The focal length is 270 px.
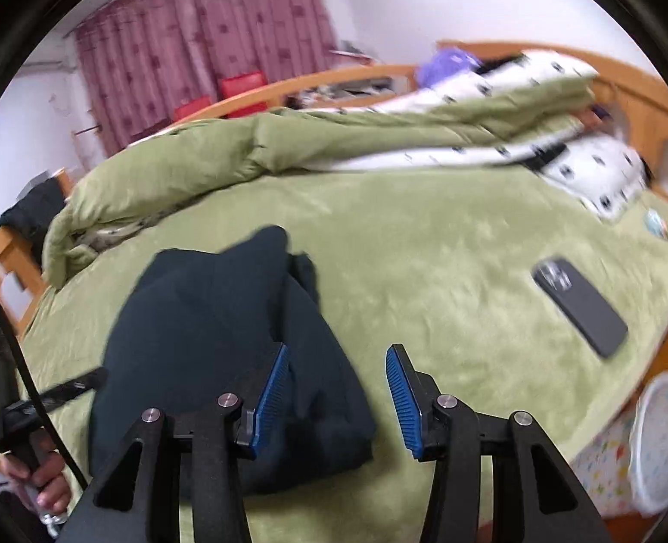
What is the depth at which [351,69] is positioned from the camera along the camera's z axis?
0.881 metres

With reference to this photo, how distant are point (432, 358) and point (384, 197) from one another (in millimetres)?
310

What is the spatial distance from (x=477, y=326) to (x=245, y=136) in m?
0.706

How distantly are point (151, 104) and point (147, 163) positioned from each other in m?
1.885

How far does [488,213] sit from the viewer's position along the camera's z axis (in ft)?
1.152

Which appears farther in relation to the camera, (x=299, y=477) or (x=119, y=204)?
(x=119, y=204)

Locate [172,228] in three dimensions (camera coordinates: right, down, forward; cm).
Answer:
(-40.5, -11.1, 57.1)

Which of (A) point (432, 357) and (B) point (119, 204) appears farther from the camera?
(B) point (119, 204)

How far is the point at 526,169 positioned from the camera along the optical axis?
1.503ft

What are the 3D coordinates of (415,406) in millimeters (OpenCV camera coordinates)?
(26, 42, 73)

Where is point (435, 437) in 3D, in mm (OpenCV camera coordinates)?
(29, 48, 62)

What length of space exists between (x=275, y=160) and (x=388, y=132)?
0.283 m

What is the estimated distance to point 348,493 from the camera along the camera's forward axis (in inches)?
5.47

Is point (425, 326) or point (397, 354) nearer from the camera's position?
point (397, 354)

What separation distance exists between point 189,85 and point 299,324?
8.087ft

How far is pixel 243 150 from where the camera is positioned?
0.643 metres

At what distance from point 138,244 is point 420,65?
1295 millimetres

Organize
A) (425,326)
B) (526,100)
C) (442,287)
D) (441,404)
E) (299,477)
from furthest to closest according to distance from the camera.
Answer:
(526,100), (442,287), (425,326), (299,477), (441,404)

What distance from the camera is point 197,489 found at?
38 mm

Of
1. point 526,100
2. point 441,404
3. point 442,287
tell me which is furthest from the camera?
point 526,100

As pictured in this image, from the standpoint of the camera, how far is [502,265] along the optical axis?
0.876ft

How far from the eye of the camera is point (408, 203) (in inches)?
16.16

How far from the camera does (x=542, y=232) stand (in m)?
0.293
